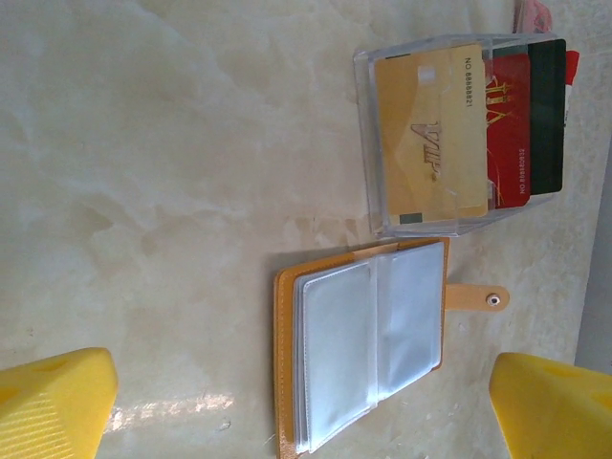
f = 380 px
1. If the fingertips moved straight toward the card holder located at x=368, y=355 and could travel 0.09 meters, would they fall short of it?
Yes
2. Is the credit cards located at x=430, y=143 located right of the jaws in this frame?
Yes
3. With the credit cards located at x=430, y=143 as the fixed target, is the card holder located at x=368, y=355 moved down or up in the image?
up
